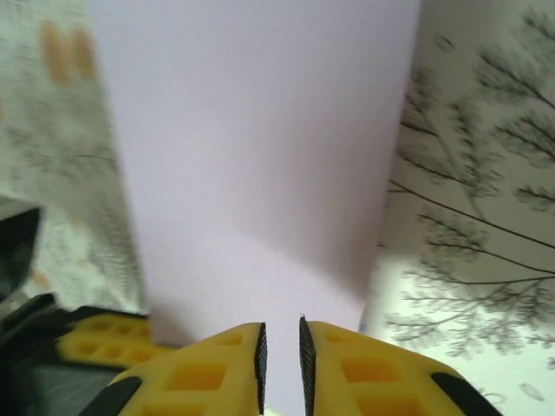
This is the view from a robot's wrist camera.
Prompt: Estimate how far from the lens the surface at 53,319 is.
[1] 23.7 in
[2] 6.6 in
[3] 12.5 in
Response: [2] 6.6 in

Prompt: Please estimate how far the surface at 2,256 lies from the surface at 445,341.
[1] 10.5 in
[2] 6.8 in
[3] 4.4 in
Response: [2] 6.8 in

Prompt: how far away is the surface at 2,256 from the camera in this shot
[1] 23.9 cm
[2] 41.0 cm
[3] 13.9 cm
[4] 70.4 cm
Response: [3] 13.9 cm

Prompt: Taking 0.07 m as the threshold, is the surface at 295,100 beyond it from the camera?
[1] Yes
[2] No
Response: [1] Yes

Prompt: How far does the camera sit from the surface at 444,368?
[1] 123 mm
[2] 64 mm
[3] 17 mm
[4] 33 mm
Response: [2] 64 mm

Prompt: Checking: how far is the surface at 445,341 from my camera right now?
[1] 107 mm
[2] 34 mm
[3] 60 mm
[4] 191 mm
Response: [1] 107 mm

